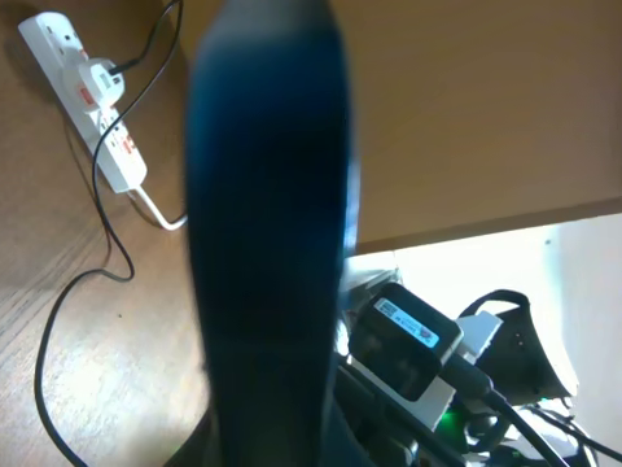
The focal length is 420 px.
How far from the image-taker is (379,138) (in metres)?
0.850

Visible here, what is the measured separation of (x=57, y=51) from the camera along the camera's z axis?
0.428 meters

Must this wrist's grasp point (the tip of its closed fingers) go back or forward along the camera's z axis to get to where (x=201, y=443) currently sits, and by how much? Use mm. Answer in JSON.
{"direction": "back", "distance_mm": 17}

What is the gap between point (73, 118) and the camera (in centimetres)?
46.0

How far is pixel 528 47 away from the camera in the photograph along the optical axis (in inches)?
29.37

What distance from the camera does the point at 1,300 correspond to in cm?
33.4

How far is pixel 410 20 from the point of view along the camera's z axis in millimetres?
743

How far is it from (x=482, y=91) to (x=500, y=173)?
0.169 metres

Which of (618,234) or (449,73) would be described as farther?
(618,234)

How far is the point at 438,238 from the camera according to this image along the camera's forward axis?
0.935 metres

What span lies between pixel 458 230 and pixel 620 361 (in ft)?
11.287

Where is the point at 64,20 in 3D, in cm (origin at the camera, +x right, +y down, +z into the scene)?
(-27.4, -23.7, 44.7)

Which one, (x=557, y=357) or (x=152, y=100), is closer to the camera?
(x=557, y=357)

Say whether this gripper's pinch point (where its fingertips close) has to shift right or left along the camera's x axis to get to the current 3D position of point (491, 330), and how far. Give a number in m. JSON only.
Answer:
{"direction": "right", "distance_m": 0.094}

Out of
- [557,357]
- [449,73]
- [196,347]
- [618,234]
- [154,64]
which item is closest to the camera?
[557,357]

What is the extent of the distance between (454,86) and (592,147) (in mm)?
287

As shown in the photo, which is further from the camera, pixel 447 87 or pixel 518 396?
pixel 447 87

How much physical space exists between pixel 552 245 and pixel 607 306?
68.4 centimetres

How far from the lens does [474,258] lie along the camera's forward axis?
10.401 ft

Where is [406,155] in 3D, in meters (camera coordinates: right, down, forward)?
(0.190, -0.158, 0.861)

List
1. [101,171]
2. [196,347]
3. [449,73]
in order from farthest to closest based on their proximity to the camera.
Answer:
[449,73] → [196,347] → [101,171]

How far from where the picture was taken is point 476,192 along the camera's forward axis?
88.3cm

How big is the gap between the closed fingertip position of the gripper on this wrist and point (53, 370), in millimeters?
367

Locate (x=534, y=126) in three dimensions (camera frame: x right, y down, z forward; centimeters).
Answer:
(41.5, -19.9, 80.7)

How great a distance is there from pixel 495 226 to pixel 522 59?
1.074 ft

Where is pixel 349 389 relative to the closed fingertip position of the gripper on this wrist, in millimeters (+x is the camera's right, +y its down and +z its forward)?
(26, 46, 122)

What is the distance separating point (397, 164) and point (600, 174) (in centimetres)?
38.2
